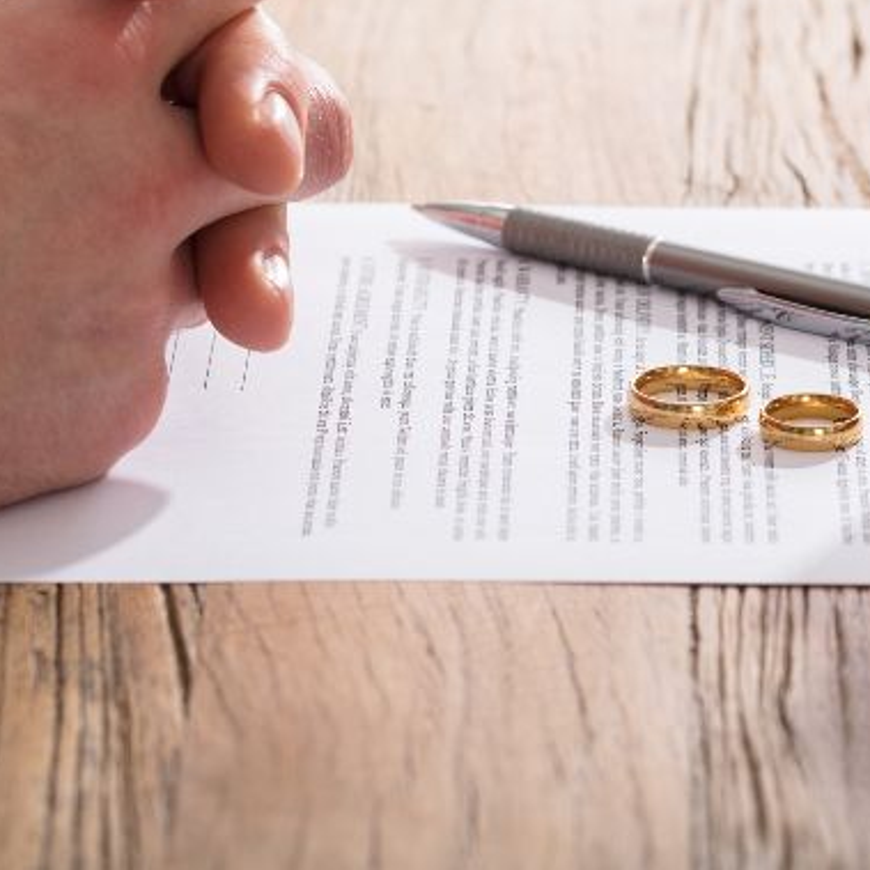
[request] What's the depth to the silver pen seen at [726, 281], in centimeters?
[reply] 71.3 centimeters
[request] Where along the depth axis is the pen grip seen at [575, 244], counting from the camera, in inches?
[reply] 28.7 inches
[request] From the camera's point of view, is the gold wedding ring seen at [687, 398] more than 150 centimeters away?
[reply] Nope
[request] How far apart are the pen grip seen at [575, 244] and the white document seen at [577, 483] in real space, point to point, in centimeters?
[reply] 8.1 centimeters
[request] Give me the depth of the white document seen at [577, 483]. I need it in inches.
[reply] 25.9 inches
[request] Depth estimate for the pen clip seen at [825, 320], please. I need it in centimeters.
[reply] 70.3 centimeters
